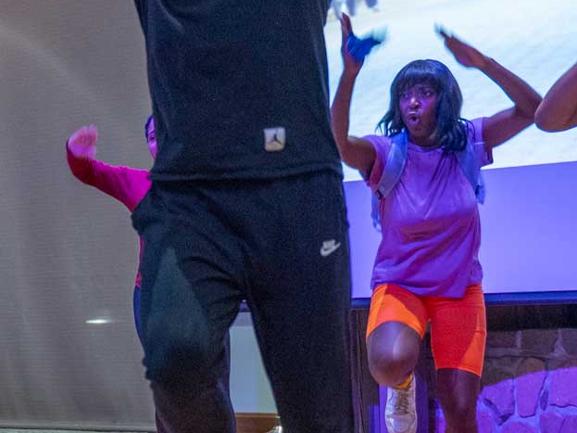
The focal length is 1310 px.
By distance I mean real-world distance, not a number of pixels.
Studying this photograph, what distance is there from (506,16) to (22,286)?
4.62 metres

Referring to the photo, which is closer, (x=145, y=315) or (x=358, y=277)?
(x=145, y=315)

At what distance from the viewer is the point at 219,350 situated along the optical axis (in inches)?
96.1

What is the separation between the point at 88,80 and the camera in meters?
9.42

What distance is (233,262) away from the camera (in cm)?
245

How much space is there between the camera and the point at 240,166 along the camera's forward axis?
7.95 feet

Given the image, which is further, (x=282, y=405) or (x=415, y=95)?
(x=415, y=95)

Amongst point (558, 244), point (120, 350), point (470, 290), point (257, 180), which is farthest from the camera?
point (120, 350)

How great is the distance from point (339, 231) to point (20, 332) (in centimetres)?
757

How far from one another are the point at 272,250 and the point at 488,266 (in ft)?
14.7

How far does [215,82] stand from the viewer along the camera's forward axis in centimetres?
244

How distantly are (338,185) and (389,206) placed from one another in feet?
7.22

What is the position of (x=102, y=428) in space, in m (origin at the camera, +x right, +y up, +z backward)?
(-1.33, -1.52, -9.33)

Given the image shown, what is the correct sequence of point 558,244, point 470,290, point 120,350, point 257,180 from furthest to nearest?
point 120,350 > point 558,244 > point 470,290 > point 257,180

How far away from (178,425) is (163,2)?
804 millimetres

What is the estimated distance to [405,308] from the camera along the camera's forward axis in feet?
14.9

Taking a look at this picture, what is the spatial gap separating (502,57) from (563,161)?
1.95ft

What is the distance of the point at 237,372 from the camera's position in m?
8.08

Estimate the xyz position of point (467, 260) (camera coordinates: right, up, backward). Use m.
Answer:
(0.60, -0.15, -4.56)

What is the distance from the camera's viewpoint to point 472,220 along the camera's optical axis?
4.63m

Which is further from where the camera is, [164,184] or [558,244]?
[558,244]

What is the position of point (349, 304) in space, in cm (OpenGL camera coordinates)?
(11, -16, -249)

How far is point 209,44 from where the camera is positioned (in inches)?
96.4
